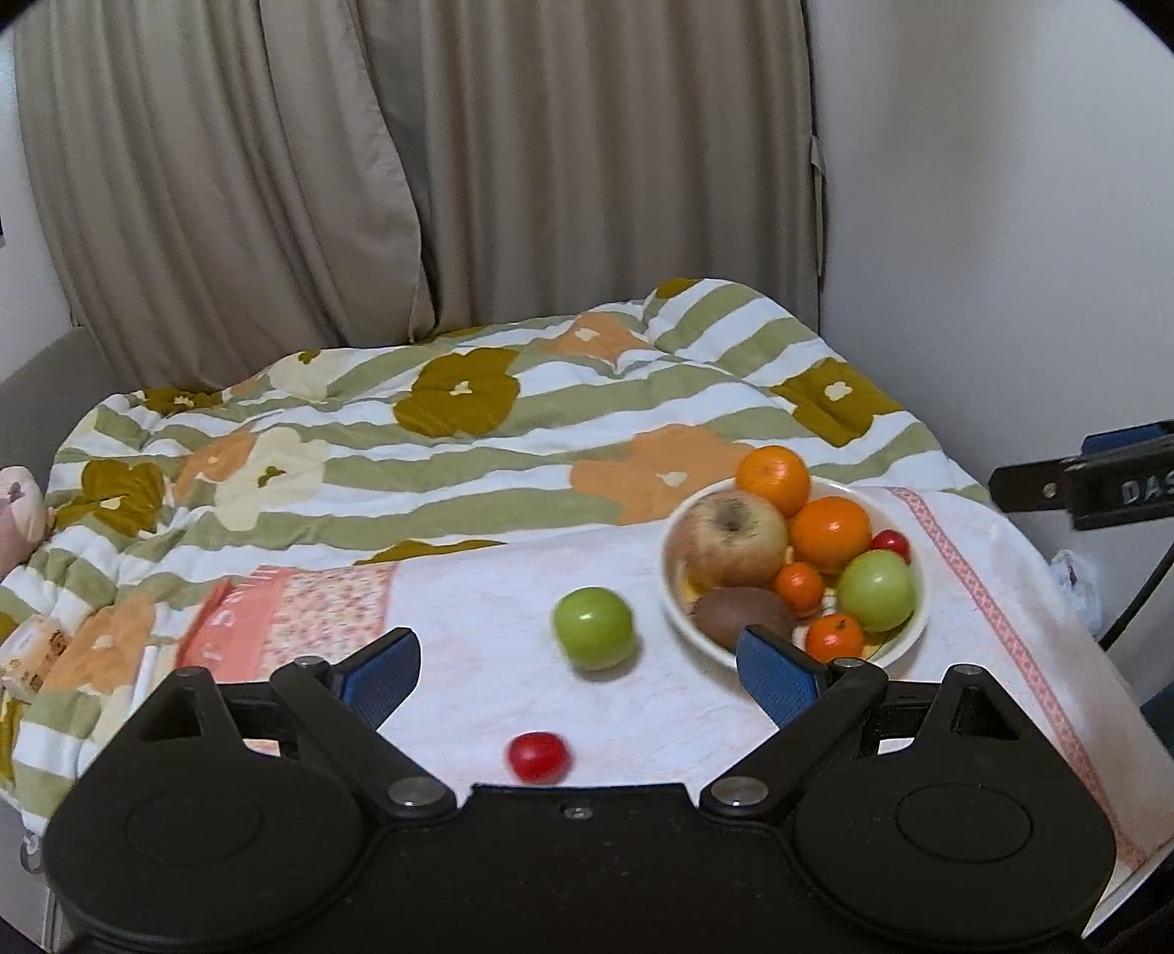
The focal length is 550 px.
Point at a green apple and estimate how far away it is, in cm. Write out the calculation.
Position in the image: (593, 617)
Endpoints: (576, 590), (614, 665)
Size in pixels = sqrt((614 - 576)^2 + (665 - 590)^2) = 84 px
Physical size: about 5.2 cm
Distance from the camera = focal length * physical size / size in pixels = 550 * 5.2 / 84 = 34.0 cm
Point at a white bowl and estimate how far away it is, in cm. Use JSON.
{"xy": [882, 518], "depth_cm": 37.6}
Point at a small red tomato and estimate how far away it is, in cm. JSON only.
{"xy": [540, 756], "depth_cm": 27.8}
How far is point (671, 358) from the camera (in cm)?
102.6
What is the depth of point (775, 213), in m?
1.24
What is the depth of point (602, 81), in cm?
99.8
